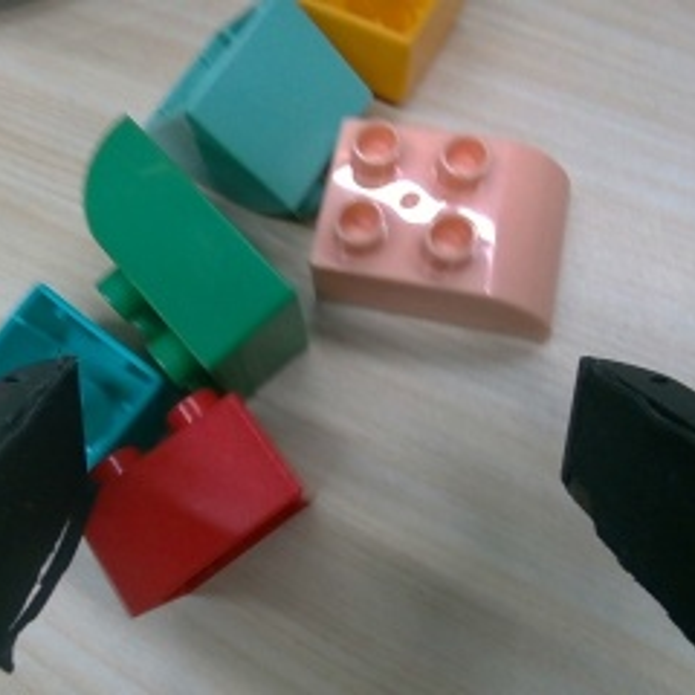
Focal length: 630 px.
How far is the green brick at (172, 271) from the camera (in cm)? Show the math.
Real span: about 2.5 cm
Edge pixels: (124, 317), (225, 222)
Span in pixels = sqrt((225 - 124)^2 + (317 - 222)^2) = 139 px
Distance = focal length * real span / span in pixels = 630 * 2.5 / 139 = 11.3 cm
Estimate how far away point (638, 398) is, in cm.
7.8
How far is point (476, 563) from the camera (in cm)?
11.7
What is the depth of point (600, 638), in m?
0.111
